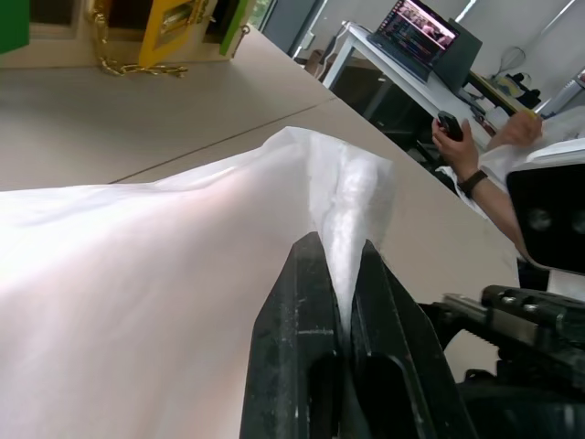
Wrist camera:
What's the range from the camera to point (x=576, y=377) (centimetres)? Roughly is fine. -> 10 centimetres
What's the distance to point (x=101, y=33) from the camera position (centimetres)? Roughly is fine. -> 30 centimetres
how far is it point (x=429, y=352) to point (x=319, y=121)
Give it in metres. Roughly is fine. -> 0.48 metres
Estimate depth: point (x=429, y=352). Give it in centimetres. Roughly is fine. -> 6 centimetres
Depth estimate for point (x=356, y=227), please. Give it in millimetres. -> 75 millimetres
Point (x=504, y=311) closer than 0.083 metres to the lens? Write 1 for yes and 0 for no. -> 0
